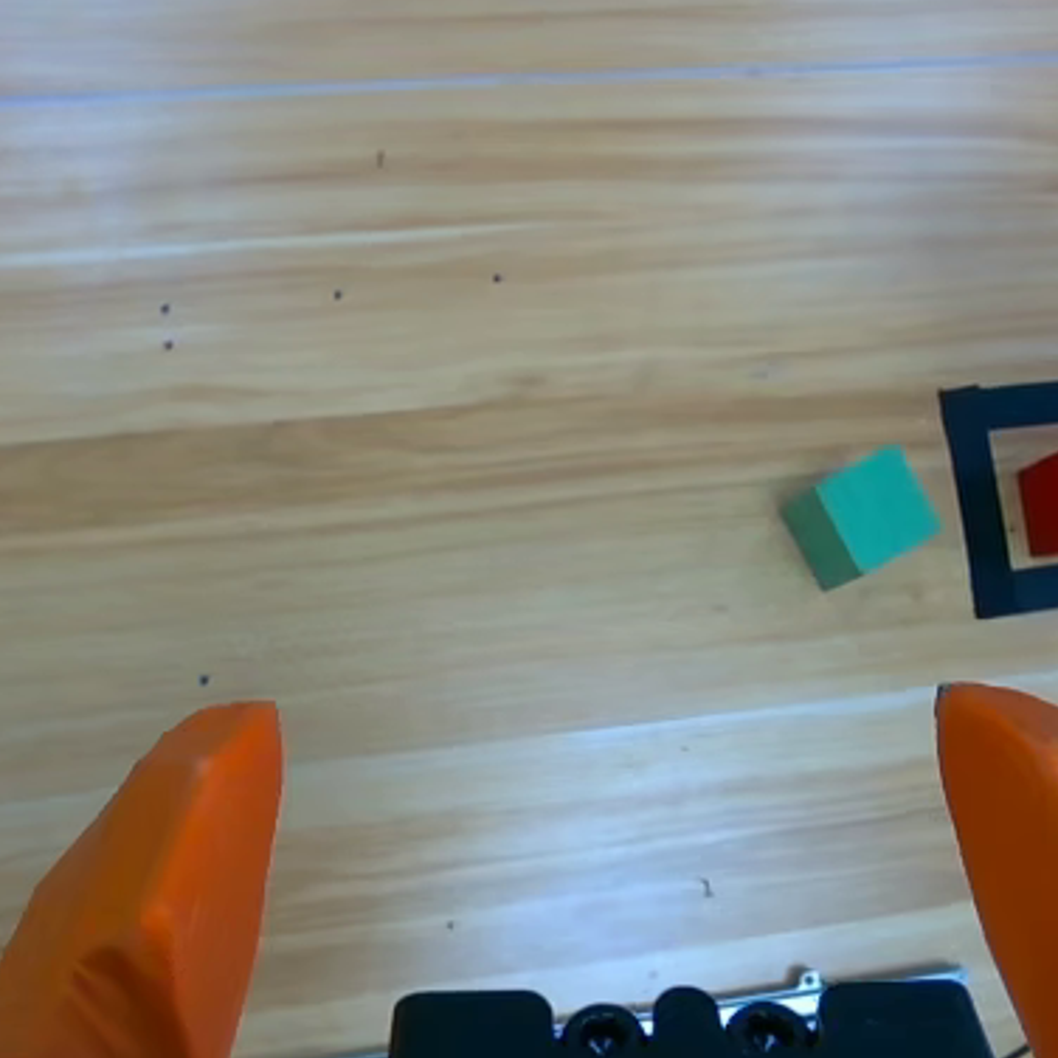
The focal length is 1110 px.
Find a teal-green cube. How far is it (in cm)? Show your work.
Position in the image: (868, 516)
Endpoints: (800, 551), (919, 486)
Size in pixels = sqrt((919 - 800)**2 + (551 - 486)**2) = 136 px
True size ~ 5.3 cm
Distance = focal length * true size / size in pixels = 1110 * 5.3 / 136 = 43.3 cm
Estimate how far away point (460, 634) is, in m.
0.448
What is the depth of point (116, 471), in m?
0.437
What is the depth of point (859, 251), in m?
0.488
